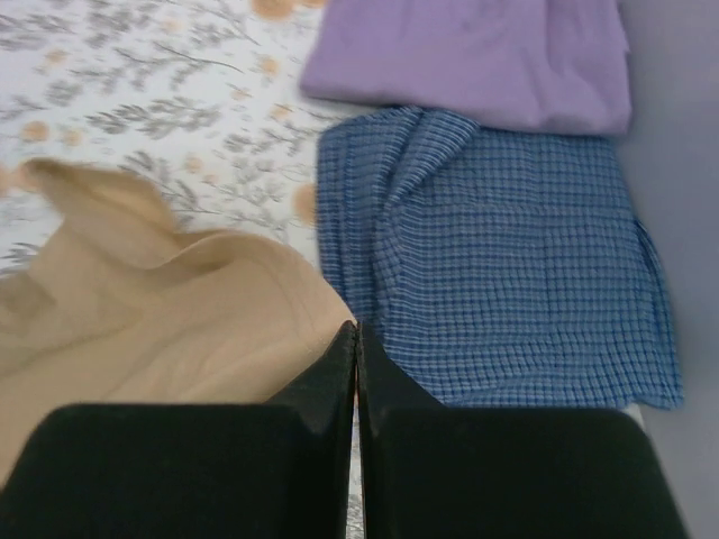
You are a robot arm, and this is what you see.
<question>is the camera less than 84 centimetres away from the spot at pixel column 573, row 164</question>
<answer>Yes</answer>
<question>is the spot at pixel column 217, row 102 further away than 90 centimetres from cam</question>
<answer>No</answer>
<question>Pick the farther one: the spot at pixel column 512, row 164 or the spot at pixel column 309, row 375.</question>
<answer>The spot at pixel column 512, row 164</answer>
